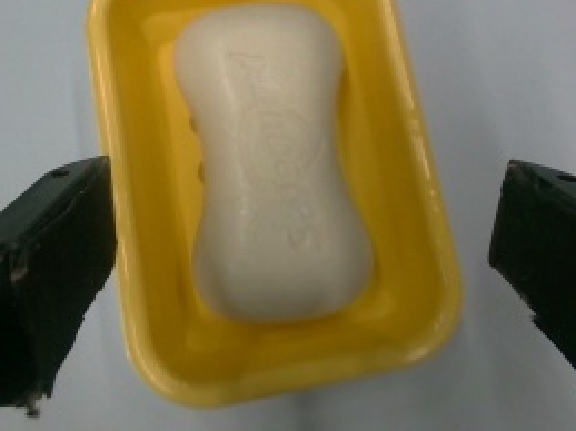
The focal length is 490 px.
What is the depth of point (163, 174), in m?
0.155
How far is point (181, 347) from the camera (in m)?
0.135
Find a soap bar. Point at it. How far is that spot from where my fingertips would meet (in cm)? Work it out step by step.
Where the fingertips would meet: at (293, 192), depth ≈ 11.2 cm
Soap bar: at (283, 258), depth ≈ 12.6 cm
Ahead = object depth - fingertip depth = 12.6 - 11.2 = 1.4 cm
Right of the fingertips ≈ -0.1 cm
Down from the fingertips ≈ 1.8 cm
Total distance = √(ahead² + right² + down²) = √(1.4² + (-0.1)² + 1.8²) = 2.3 cm
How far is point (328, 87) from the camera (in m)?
0.138
